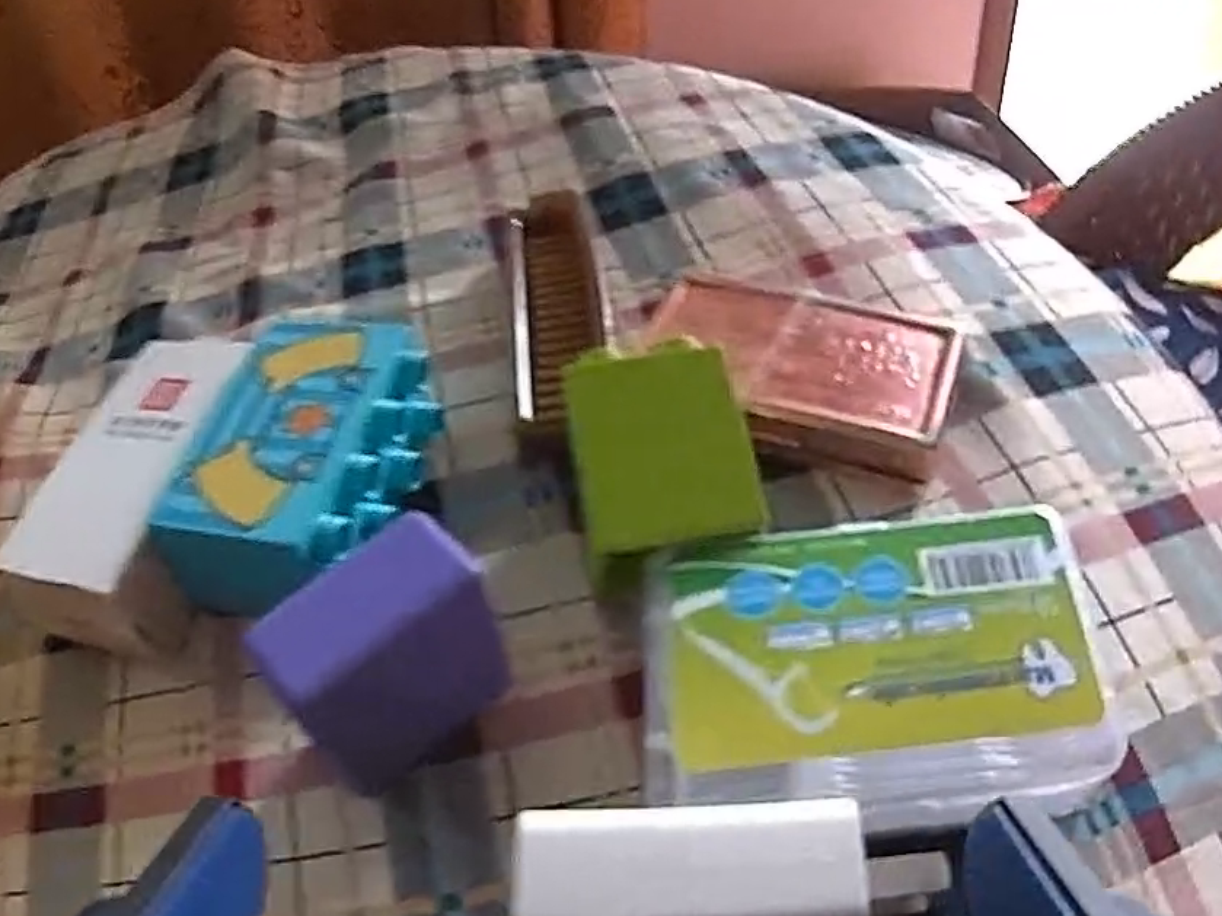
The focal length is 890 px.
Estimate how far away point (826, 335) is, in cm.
19.4
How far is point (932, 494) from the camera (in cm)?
18.4
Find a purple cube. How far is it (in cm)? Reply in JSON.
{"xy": [380, 657], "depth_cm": 13.4}
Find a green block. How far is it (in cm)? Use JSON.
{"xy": [661, 465], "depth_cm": 15.6}
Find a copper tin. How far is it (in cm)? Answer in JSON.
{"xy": [851, 377], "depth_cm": 18.6}
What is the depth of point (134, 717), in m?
0.169
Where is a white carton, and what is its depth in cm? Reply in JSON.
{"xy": [115, 472], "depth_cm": 17.6}
